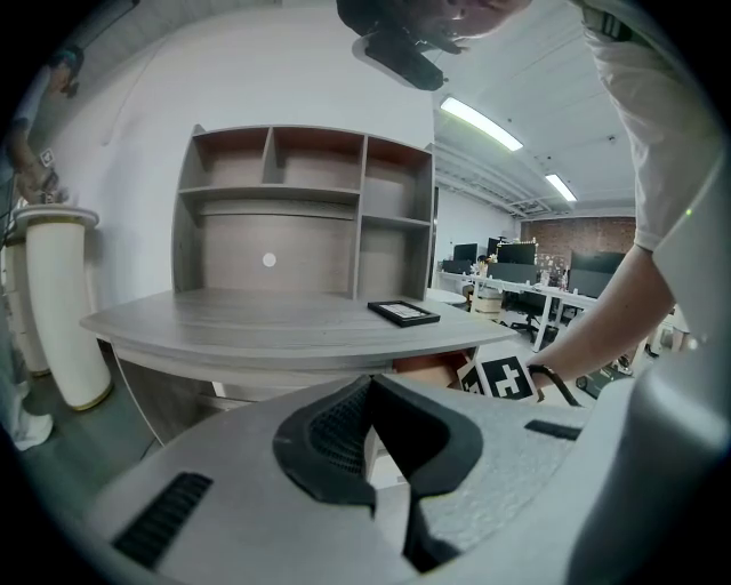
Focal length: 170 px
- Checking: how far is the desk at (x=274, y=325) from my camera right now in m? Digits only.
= 0.300
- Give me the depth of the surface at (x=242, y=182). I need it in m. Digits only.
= 0.498
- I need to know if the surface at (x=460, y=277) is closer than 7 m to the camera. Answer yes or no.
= Yes
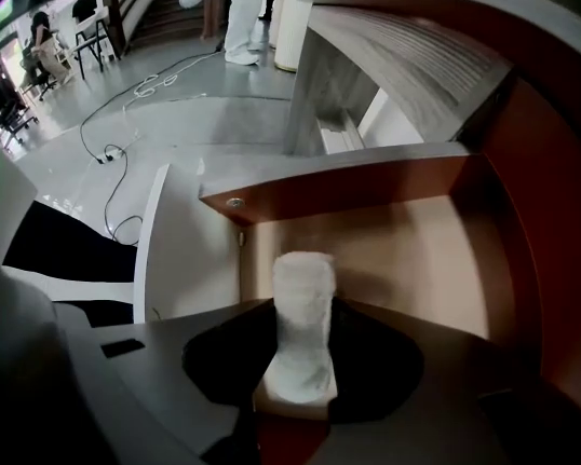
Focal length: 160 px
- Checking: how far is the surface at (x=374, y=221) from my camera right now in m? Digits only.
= 0.117
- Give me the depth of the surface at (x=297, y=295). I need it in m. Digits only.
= 0.093
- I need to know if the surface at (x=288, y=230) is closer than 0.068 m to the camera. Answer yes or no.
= No
